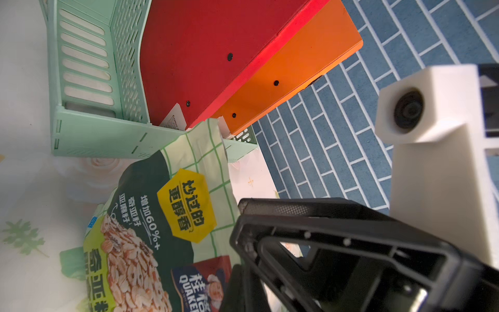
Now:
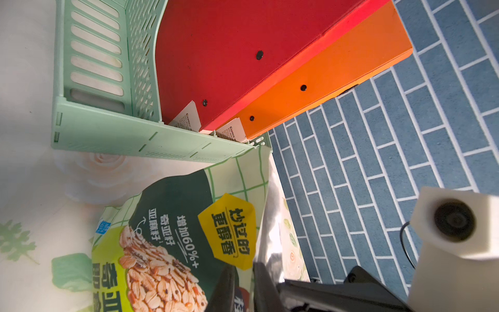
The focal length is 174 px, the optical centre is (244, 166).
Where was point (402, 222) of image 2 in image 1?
[385, 200]
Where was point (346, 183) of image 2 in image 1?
[331, 170]
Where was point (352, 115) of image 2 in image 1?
[330, 106]
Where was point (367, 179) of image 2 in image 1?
[350, 163]
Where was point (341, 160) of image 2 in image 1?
[325, 149]
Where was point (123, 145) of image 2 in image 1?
[117, 148]
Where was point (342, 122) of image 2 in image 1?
[322, 114]
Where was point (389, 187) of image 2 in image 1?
[370, 169]
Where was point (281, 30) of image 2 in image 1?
[245, 34]
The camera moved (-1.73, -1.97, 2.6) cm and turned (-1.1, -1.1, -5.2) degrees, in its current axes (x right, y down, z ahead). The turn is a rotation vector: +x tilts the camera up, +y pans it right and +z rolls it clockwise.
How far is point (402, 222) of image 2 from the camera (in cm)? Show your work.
In image 1: (385, 200)
Lens distortion: small
Without the rotation = (385, 200) rotated by (1.1, 1.1, 5.2) degrees = (386, 210)
Disparity in x = 386 - 402 = -16 px
Pixels from centre = 386 - 244 = 142 px
Depth = (focal length · move right - pixels from centre · move ahead) / disparity = (174 · (-1.73) - 142 · 2.6) / (-16) = (-301.02 - 369.2) / (-16) = -670.22 / (-16) = 41.9 cm
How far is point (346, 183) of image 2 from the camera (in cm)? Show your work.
In image 1: (331, 170)
Lens distortion: small
Without the rotation = (331, 170) rotated by (1.1, 1.1, 5.2) degrees = (335, 175)
Disparity in x = 335 - 346 = -11 px
Pixels from centre = 335 - 244 = 91 px
Depth = (focal length · move right - pixels from centre · move ahead) / disparity = (174 · (-1.73) - 91 · 2.6) / (-11) = (-301.02 - 236.6) / (-11) = -537.62 / (-11) = 48.9 cm
